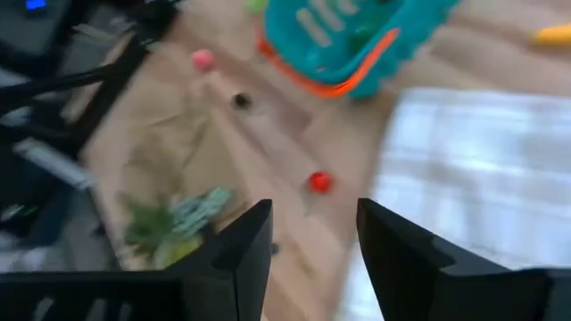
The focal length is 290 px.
[request] which one closer to camera, the point at (x=380, y=26) or the point at (x=533, y=237)?
A) the point at (x=380, y=26)
B) the point at (x=533, y=237)
[reply] B) the point at (x=533, y=237)
[request] Between the point at (x=458, y=251) and the point at (x=337, y=281), what's the distance?
A) 0.276 m
B) 0.136 m
C) 0.560 m
D) 1.135 m
[reply] A) 0.276 m
[request] what is distance of the point at (x=550, y=69) to the camera
A) 0.269 m
B) 0.164 m
[reply] A) 0.269 m
[request] From the point at (x=550, y=69), how far is the point at (x=380, y=26)?
A) 0.334 m
B) 0.612 m
C) 1.120 m
D) 0.183 m
[reply] D) 0.183 m
[request] How far is the point at (x=458, y=251) from where the picture was taken?
A) 0.160 m
B) 0.065 m
C) 0.102 m
[reply] B) 0.065 m
[request] Depth to the point at (x=337, y=281), please.
A) 0.318 m
B) 0.500 m
[reply] A) 0.318 m
